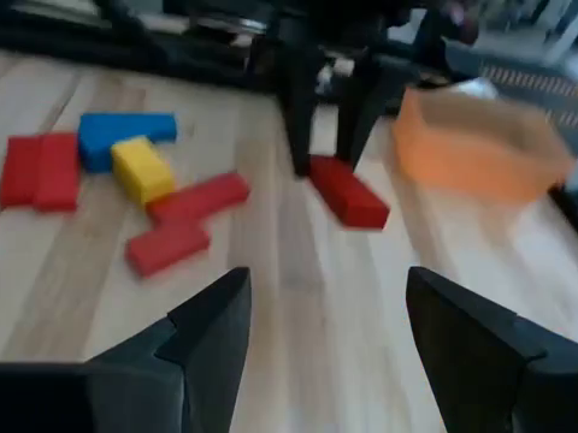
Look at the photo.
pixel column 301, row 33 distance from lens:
217 millimeters.
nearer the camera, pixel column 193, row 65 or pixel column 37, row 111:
Pixel column 37, row 111.
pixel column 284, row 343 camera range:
283 millimeters.
